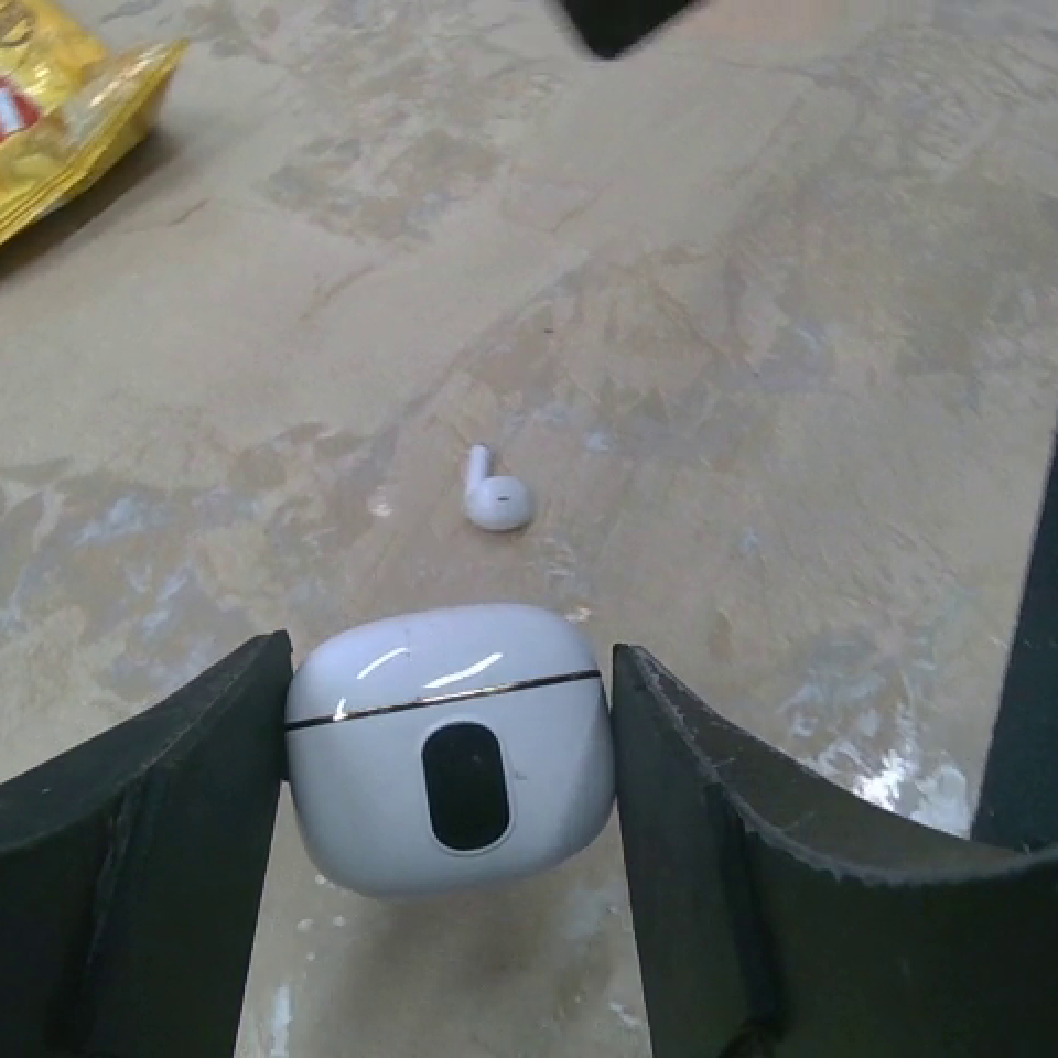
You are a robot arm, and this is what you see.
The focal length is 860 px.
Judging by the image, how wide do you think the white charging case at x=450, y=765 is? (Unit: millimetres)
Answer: That'd be about 50 millimetres.
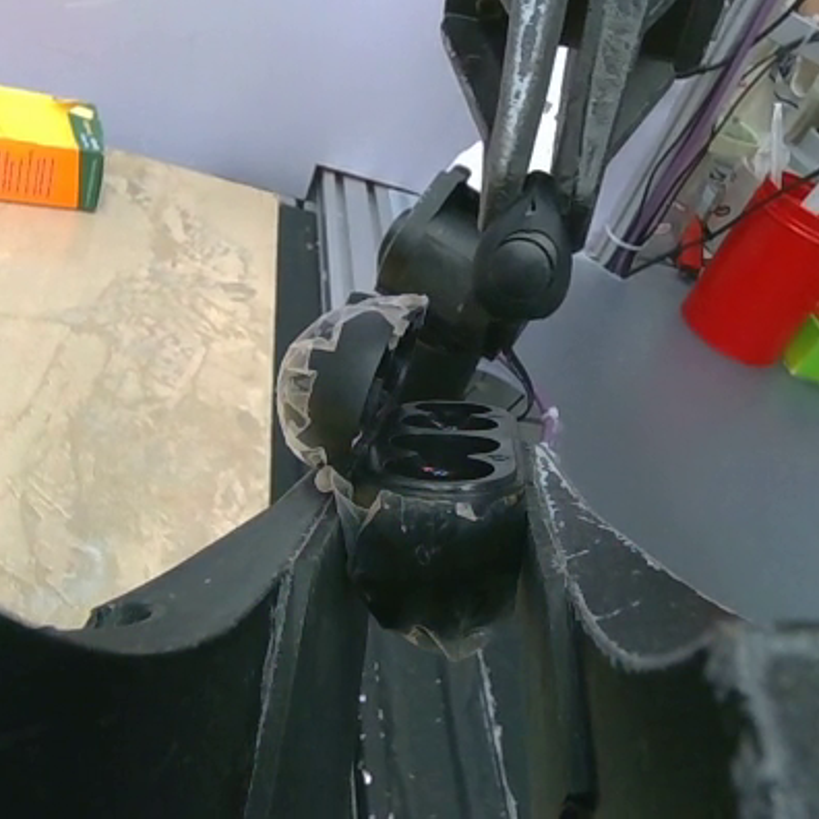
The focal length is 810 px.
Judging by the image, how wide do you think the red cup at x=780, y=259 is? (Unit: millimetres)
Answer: That'd be about 101 millimetres.
